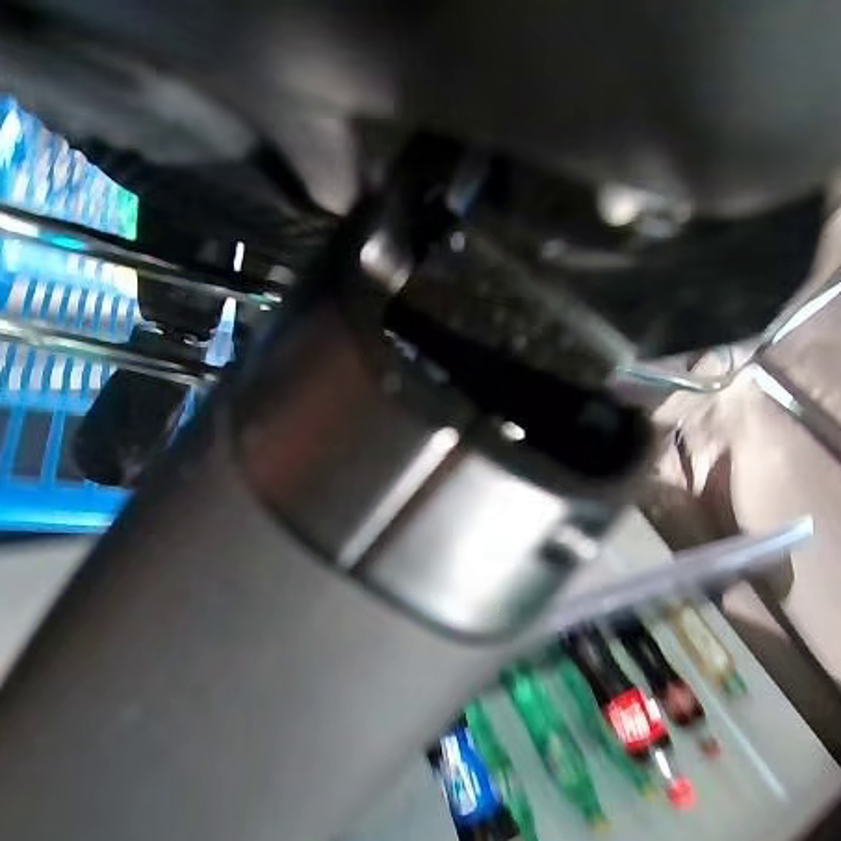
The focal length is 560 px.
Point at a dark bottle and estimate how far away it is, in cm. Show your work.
Position in the image: (487, 827)
Edge pixels: (453, 822), (499, 799)
Size in pixels = sqrt((499 - 453)**2 + (822 - 799)**2) = 51 px
Real size ~ 5.5 cm
Distance = focal length * real size / size in pixels = 560 * 5.5 / 51 = 60.4 cm
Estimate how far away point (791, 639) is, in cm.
137.5
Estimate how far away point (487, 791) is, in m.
0.604
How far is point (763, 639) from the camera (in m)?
1.427
